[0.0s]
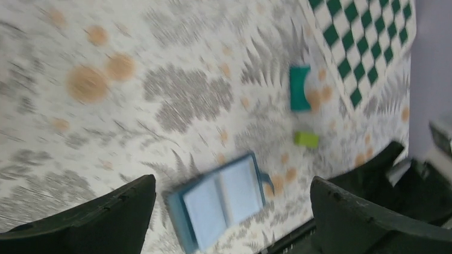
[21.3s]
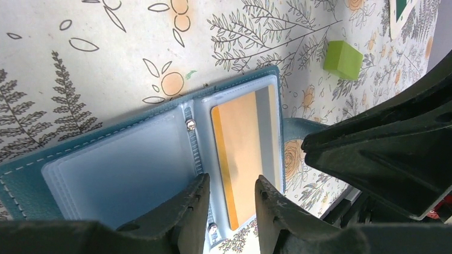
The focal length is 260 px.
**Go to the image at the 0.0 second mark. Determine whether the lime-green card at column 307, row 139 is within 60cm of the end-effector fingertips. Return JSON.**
{"estimate": true}

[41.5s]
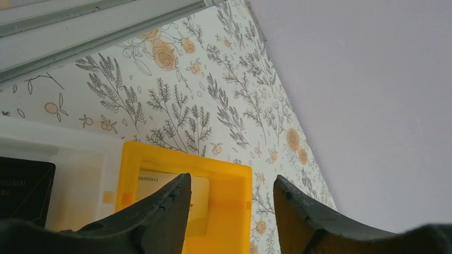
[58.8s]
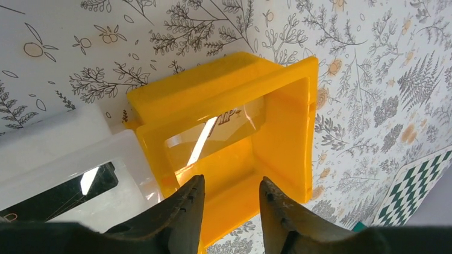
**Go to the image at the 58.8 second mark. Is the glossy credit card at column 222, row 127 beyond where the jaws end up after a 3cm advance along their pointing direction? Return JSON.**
{"estimate": true}

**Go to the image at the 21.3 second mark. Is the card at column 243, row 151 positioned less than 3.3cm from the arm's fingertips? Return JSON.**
{"estimate": true}

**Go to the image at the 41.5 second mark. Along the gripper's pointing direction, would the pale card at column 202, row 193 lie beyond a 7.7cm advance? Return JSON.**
{"estimate": false}

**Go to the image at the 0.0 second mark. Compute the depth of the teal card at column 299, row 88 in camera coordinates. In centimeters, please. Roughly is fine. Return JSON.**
{"estimate_cm": 44}

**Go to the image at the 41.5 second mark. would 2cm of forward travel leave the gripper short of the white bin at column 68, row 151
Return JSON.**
{"estimate": false}

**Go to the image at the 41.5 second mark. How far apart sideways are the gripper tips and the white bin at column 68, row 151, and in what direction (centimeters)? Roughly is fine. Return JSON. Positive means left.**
{"left_cm": 9}

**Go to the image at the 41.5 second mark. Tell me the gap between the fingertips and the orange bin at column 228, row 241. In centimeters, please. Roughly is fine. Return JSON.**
{"estimate_cm": 10}

